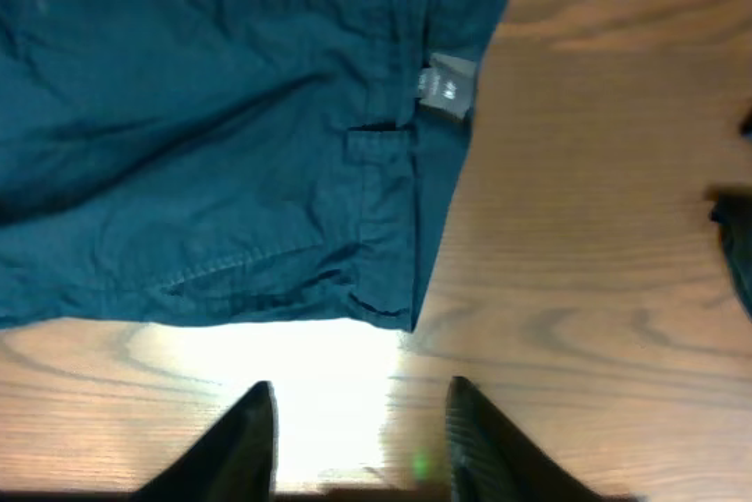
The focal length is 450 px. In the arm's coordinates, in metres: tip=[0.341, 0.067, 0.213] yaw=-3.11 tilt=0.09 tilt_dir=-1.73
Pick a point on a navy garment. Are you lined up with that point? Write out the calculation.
Navy garment: at (190, 162)
Spot straight below the gripper: (354, 195)
Gap right in the picture ≈ -0.102 m
Gap up in the picture ≈ 0.020 m
Picture right, in the arm's axes = (cos(yaw), sin(yaw)) = (cos(-3.11), sin(-3.11)) = (-1.000, -0.032)
Picture up, in the arm's axes = (-sin(yaw), cos(yaw)) = (0.032, -1.000)
Move = gap right × picture right + gap up × picture up = -0.102 × (-1.000, -0.032) + 0.020 × (0.032, -1.000) = (0.103, -0.017) m
New position = tip + move = (0.341, 0.067) + (0.103, -0.017) = (0.444, 0.050) m
Distance to move = √(0.103² + (-0.017)²) = 0.104 m
Lined up (within 0.02 m)? 0.104 ≥ 0.02, so no
